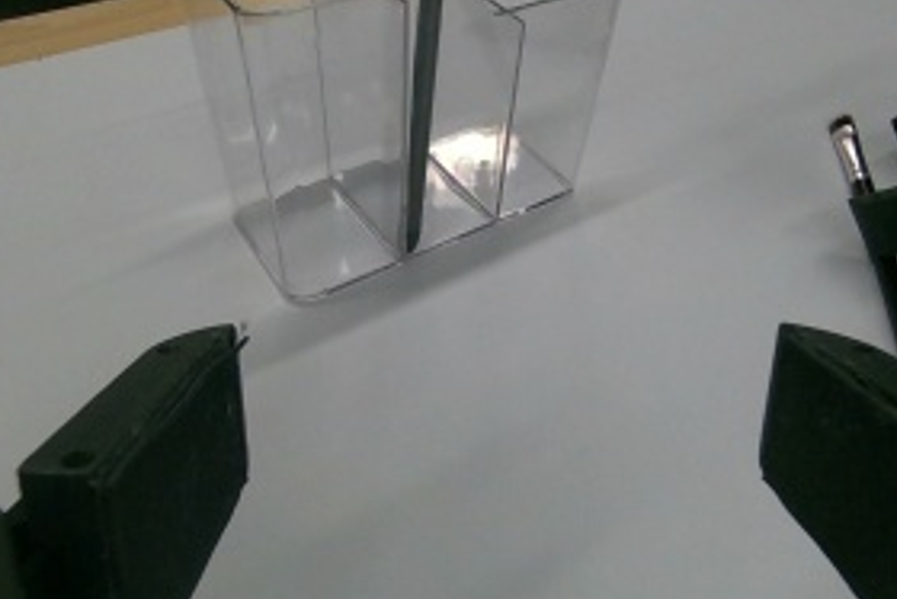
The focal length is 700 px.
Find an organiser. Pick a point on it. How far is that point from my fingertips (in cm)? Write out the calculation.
Where the fingertips would meet: pixel (492, 369), depth ~ 11.4 cm
Organiser: pixel (402, 81), depth ~ 19.6 cm
Ahead = object depth - fingertip depth = 19.6 - 11.4 = 8.2 cm
Right of the fingertips ~ -1.8 cm
Down from the fingertips ~ -7.6 cm
Distance = sqrt(ahead**2 + right**2 + down**2) = sqrt(8.2**2 + (-1.8)**2 + (-7.6)**2) = 11.3 cm
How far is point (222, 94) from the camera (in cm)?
20.0
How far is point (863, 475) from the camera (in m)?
0.078
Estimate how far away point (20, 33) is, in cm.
39.1
